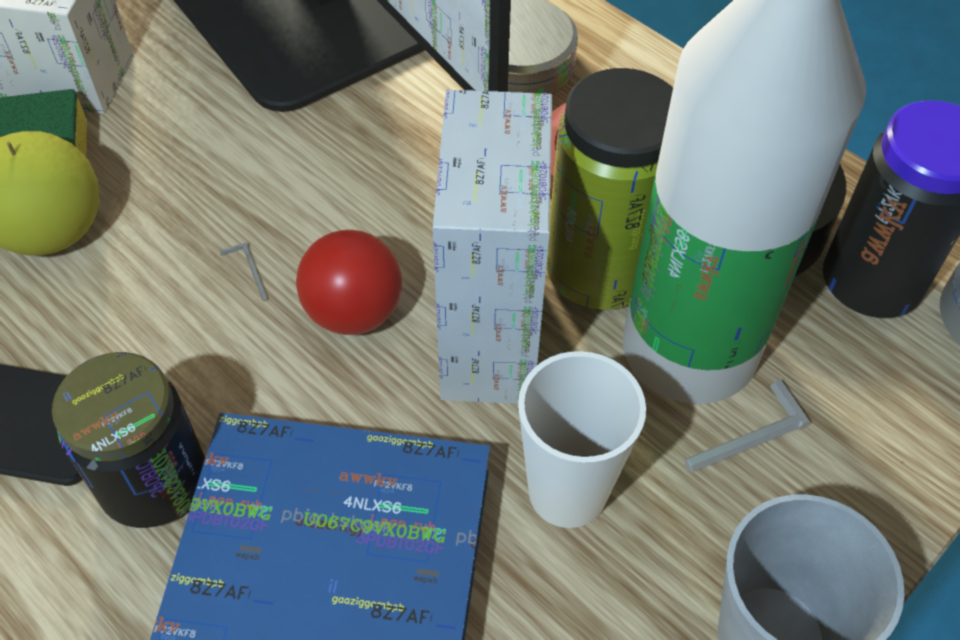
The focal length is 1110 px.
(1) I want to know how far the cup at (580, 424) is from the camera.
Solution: The camera is separated from the cup at (580, 424) by 63.6 centimeters.
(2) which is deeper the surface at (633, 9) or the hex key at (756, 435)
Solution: Given the surface at (633, 9) and the hex key at (756, 435), the farther one from the lens is the surface at (633, 9).
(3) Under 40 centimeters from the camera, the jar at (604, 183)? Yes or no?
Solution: No.
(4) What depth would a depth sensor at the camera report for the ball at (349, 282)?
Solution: In this image, the depth of the ball at (349, 282) is roughly 66.7 centimeters.
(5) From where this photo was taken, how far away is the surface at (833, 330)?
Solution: Looking through the camera, the surface at (833, 330) is about 72.2 centimeters away.
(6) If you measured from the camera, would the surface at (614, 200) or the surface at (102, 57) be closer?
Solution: Weighing the surface at (614, 200) against the surface at (102, 57) for camera distance, the nearer is the surface at (614, 200).
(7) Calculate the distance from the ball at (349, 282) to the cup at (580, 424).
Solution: The straight-line distance between the ball at (349, 282) and the cup at (580, 424) is 16.3 centimeters.
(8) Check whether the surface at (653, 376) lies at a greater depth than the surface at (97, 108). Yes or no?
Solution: No.
